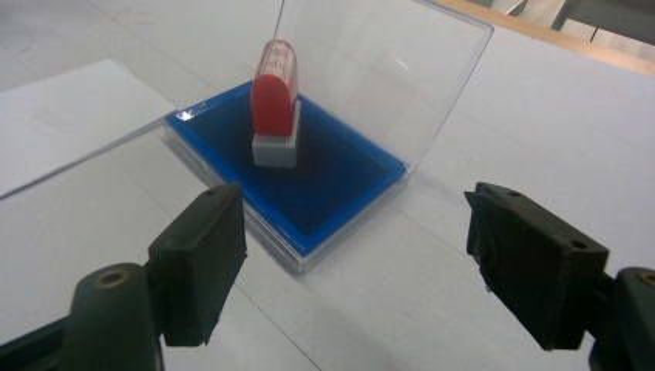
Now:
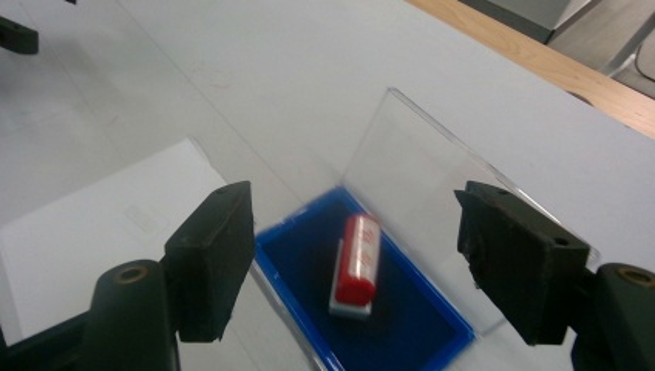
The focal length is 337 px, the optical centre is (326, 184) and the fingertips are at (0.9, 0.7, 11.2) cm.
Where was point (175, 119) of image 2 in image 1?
[96, 46]
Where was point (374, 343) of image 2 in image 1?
[303, 184]
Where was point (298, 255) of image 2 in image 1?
[221, 126]
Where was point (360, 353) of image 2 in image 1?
[289, 192]
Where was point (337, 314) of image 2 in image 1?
[263, 165]
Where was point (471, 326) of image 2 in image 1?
[402, 163]
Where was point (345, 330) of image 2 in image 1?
[272, 177]
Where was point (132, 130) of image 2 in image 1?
[46, 55]
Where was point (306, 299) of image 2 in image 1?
[231, 157]
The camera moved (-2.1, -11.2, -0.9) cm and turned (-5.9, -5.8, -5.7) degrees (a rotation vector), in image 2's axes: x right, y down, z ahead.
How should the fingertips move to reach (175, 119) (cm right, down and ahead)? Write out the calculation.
In image 1: (96, 46)
Lens distortion: small
Without the rotation = (96, 46) rotated by (5.9, 5.8, 5.7) degrees = (149, -7)
Parallax in y = -7 − 119 = -126 px
Pixels from centre = -7 − 184 = -191 px
Depth = (focal length × move down − pixels from centre × move ahead) / parallax = (337 × (-11.2) − (-191) × (-0.9)) / (-126) = (-3774.4 − 171.9) / (-126) = -3946.3 / (-126) = 31.3 cm
Right of the camera ≈ -14.2 cm
Down from the camera ≈ -6.1 cm
Offset = (right, down, depth) − fingertips = (-14.2, -6.1, 31.3) − (0.9, 0.7, 11.2) = (-15.1, -6.8, 20.1) cm
Between the fingers? no
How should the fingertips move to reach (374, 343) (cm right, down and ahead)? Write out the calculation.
In image 1: (303, 184)
Lens distortion: small
Without the rotation = (303, 184) rotated by (5.9, 5.8, 5.7) degrees = (339, 149)
Parallax in y = 149 − 343 = -194 px
Pixels from centre = 149 − 184 = -35 px
Depth = (focal length × move down − pixels from centre × move ahead) / parallax = (337 × (-11.2) − (-35) × (-0.9)) / (-194) = (-3774.4 − 31.5) / (-194) = -3805.9 / (-194) = 19.6 cm
Right of the camera = (x − centre x) × depth / focal length = (374 − 326) × 19.6 / 337 = 2.8 cm
Down from the camera = (y − centre y) × depth / focal length = (343 − 184) × 19.6 / 337 = 9.2 cm
Offset = (right, down, depth) − fingertips = (2.8, 9.2, 19.6) − (0.9, 0.7, 11.2) = (1.9, 8.5, 8.4) cm
Between the fingers? no
